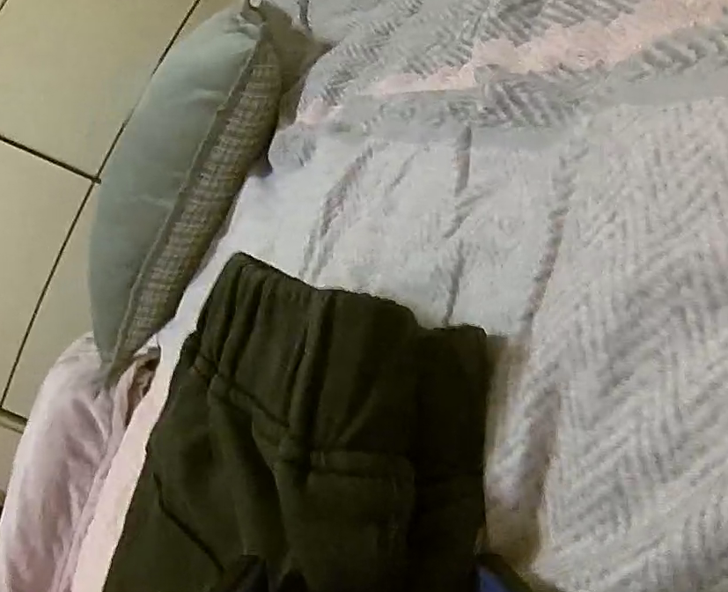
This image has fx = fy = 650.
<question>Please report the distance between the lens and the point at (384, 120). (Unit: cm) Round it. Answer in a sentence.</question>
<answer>The distance from the camera to the point at (384, 120) is 35 centimetres.</answer>
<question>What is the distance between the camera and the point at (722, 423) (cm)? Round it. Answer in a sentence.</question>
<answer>Looking through the camera, the point at (722, 423) is about 10 centimetres away.</answer>
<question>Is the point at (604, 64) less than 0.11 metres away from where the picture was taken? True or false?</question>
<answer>false</answer>
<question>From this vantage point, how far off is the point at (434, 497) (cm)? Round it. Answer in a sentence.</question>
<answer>The point at (434, 497) has a depth from the camera of 15 centimetres.</answer>
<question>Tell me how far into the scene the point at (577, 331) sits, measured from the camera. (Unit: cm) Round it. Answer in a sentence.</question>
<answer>The depth of the point at (577, 331) is 14 centimetres.</answer>
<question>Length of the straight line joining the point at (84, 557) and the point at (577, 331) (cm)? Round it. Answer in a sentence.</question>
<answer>The Euclidean distance from the point at (84, 557) to the point at (577, 331) measures 70 centimetres.</answer>
